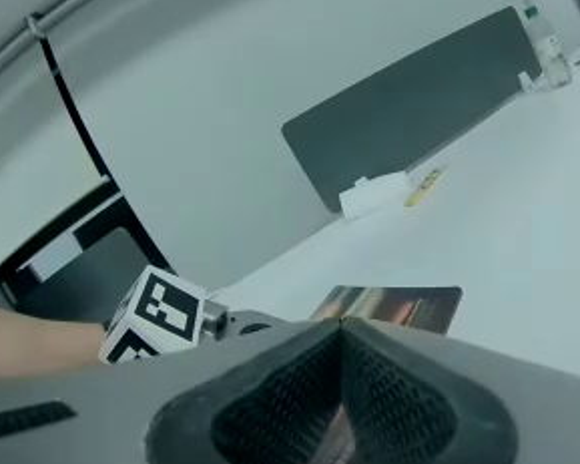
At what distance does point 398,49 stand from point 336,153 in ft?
1.780

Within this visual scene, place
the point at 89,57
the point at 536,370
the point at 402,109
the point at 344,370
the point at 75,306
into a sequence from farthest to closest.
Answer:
the point at 89,57
the point at 75,306
the point at 402,109
the point at 344,370
the point at 536,370

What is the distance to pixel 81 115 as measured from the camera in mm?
852

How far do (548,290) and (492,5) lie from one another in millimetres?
1264

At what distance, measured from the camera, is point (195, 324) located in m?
0.268

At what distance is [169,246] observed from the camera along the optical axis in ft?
3.181

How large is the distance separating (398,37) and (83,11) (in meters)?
1.082

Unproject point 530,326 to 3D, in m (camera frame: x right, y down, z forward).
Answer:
(0.193, 0.088, 0.205)

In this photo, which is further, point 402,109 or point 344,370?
point 402,109

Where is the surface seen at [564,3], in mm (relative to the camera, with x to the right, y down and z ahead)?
(1062, -859, 663)

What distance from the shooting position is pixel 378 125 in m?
0.652

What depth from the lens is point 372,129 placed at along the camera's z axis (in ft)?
2.146

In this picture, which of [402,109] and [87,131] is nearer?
[402,109]

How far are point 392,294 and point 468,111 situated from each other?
599 mm

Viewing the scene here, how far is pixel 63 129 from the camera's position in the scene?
2.831 ft

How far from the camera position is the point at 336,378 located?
0.106 m

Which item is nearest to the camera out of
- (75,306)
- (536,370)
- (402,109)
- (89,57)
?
(536,370)

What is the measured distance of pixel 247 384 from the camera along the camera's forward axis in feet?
0.243

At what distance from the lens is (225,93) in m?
0.864

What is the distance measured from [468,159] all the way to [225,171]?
0.683m

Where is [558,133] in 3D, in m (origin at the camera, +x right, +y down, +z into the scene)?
(0.473, -0.156, 0.388)

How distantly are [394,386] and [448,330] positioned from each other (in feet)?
0.746
